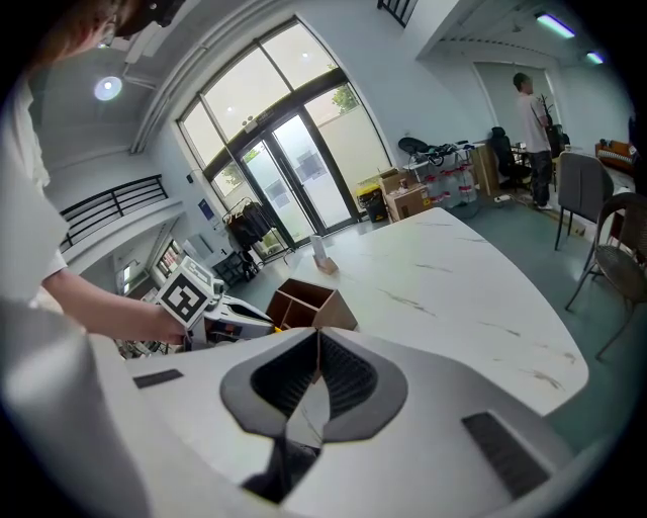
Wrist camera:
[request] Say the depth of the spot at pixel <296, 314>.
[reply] 0.34 m or so.
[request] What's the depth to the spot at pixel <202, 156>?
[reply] Estimated at 2.74 m.
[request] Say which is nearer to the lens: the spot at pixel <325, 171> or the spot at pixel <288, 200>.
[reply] It's the spot at pixel <325, 171>.
